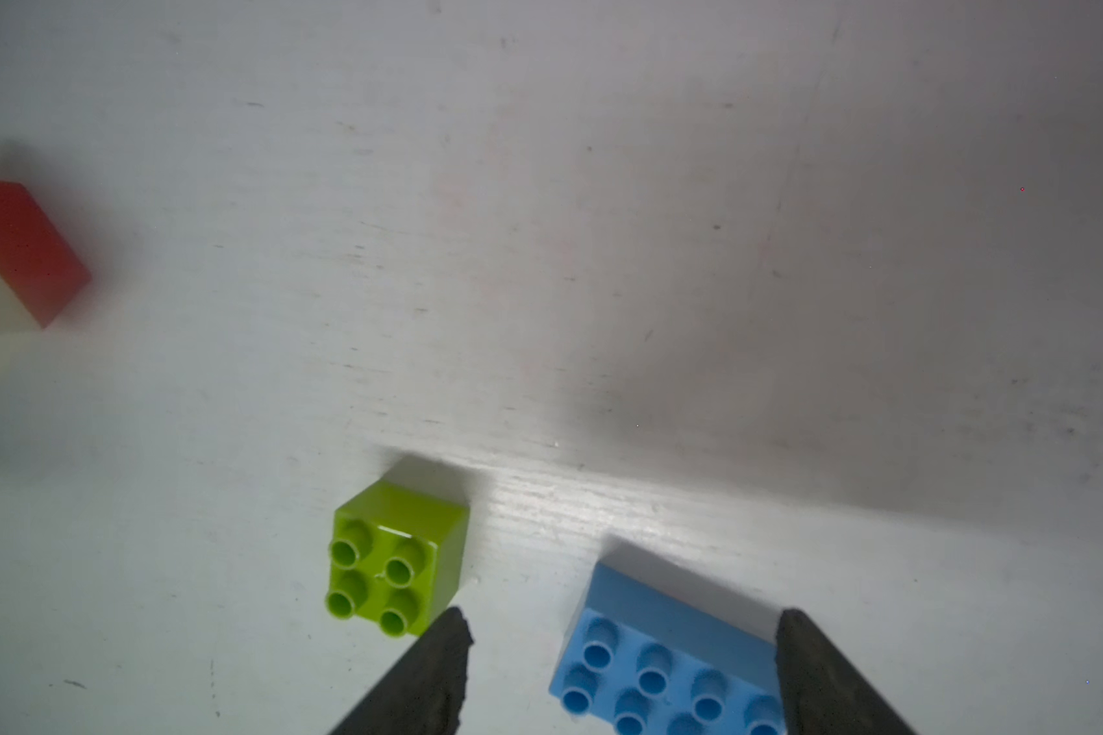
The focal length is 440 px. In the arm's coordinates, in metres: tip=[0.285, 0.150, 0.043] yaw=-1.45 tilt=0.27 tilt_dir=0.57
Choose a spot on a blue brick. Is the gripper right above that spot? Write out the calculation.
Blue brick: pixel (661, 671)
Going straight down, the gripper lands at: (629, 532)
Offset right in the picture: about 0.011 m
Offset up in the picture: about -0.026 m
Picture right, in the arm's axes = (cos(yaw), sin(yaw)) = (cos(-1.45), sin(-1.45)) = (0.121, -0.993)
Picture up, in the arm's axes = (-sin(yaw), cos(yaw)) = (0.993, 0.121)
Move = offset right * picture right + offset up * picture up = 0.011 * (0.121, -0.993) + (-0.026) * (0.993, 0.121) = (-0.024, -0.014) m
Goal = tip + move = (0.285, 0.150) + (-0.024, -0.014) = (0.261, 0.136) m
Length of the move = sqrt((-0.024)^2 + (-0.014)^2) = 0.028 m
Lined up (within 0.02 m)? 0.028 >= 0.02, so no
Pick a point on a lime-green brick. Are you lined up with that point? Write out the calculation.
Lime-green brick: pixel (398, 543)
Going straight down, the gripper lands at: (629, 532)
Offset right in the picture: about -0.063 m
Offset up in the picture: about 0.004 m
Picture right, in the arm's axes = (cos(yaw), sin(yaw)) = (cos(-1.45), sin(-1.45)) = (0.121, -0.993)
Picture up, in the arm's axes = (-sin(yaw), cos(yaw)) = (0.993, 0.121)
Move = offset right * picture right + offset up * picture up = -0.063 * (0.121, -0.993) + 0.004 * (0.993, 0.121) = (-0.004, 0.063) m
Goal = tip + move = (0.285, 0.150) + (-0.004, 0.063) = (0.281, 0.213) m
Length of the move = sqrt((-0.004)^2 + 0.063^2) = 0.063 m
Lined up (within 0.02 m)? 0.063 >= 0.02, so no
